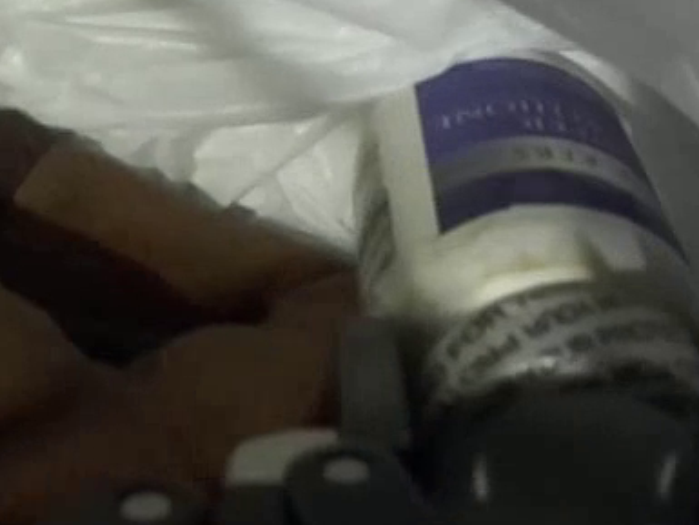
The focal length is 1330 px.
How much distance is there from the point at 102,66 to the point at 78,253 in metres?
0.032

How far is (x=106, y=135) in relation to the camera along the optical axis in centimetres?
22.8

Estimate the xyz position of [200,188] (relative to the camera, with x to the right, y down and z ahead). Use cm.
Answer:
(-2.6, -1.3, 23.1)

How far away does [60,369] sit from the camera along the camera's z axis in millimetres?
182

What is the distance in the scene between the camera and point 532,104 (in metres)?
0.193

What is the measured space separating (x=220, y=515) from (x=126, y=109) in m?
0.114

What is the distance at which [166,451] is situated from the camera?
0.180 meters

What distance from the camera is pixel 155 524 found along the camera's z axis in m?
0.115

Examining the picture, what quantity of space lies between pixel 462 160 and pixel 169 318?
0.059m

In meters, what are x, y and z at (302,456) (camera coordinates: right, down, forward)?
(-0.005, 0.019, 0.129)

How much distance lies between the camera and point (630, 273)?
16.8 cm

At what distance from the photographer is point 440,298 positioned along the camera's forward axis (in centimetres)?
16.9

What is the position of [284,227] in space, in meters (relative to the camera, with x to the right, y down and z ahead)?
(-0.012, -0.006, 0.232)

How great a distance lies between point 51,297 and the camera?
0.216 metres

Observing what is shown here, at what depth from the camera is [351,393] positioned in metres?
0.146
